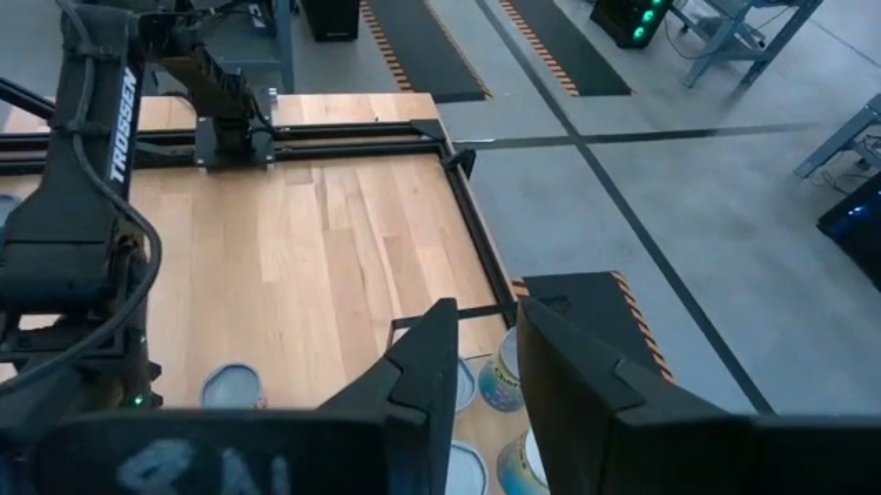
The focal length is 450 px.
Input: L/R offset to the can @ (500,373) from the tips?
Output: Right by 0.06 m.
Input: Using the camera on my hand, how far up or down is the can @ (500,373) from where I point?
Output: Down by 0.25 m.
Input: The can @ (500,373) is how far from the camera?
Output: 0.49 m.
